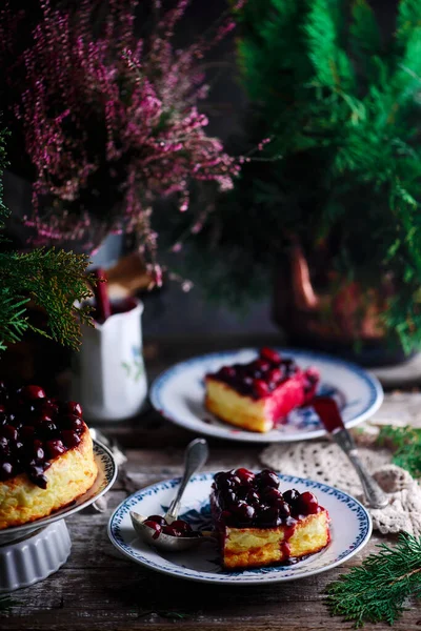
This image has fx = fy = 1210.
**Question:** What's the length of the vector from the dessert on plate at column 264, row 520 to the white ceramic pitcher at column 111, row 367?
**Answer:** Approximately 0.31 m

**Question:** Please identify which of the white plate with blue rim at column 207, row 553 and pixel column 262, row 205 is nearest the camera.
**Answer:** The white plate with blue rim at column 207, row 553

**Question:** Need depth of the dessert on plate at column 264, row 520 from the camera.
**Answer:** Approximately 0.96 m

**Question:** What depth would a depth sensor at the camera report for the white ceramic pitcher?
**Answer:** Approximately 1.22 m

**Question:** Compute the depth of pixel column 295, row 447 in camera coordinates.
**Answer:** Approximately 1.19 m

